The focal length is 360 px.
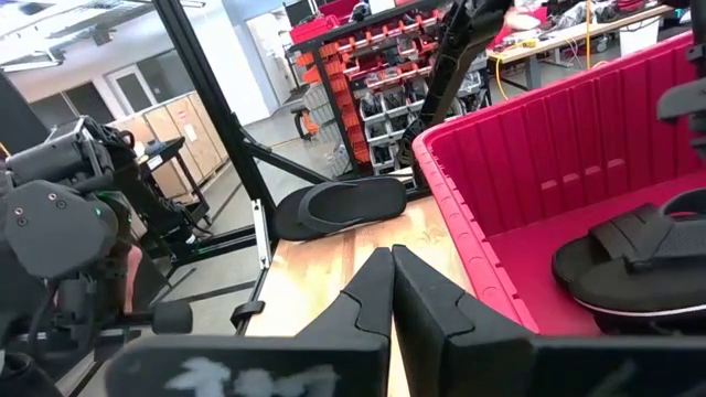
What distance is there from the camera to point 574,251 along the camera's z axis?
44.7cm

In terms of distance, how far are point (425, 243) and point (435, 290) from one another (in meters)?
0.567

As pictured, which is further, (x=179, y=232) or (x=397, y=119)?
(x=397, y=119)

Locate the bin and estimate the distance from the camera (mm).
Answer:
(530, 175), 521 mm

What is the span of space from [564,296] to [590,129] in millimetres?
236

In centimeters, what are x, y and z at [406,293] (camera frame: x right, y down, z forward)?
(1.2, 2.1, 8.2)

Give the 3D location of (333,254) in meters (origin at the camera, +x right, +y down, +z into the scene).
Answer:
(-0.040, 0.105, 0.699)

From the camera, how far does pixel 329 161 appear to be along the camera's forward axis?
10.951 ft

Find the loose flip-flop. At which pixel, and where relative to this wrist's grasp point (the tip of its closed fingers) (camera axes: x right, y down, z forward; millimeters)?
[342, 206], offset (-34, -6, 633)

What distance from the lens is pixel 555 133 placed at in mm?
493

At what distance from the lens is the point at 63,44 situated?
4.438 meters

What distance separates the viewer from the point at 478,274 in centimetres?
23.2

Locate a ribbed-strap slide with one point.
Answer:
[651,260]

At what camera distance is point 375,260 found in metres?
0.092

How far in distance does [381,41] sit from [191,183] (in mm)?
2322

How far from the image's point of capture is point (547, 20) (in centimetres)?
245.0

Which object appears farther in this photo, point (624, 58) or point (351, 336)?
point (624, 58)

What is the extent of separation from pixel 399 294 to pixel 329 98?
2.728 metres

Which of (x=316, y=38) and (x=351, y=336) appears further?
(x=316, y=38)

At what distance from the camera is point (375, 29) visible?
216.3 cm
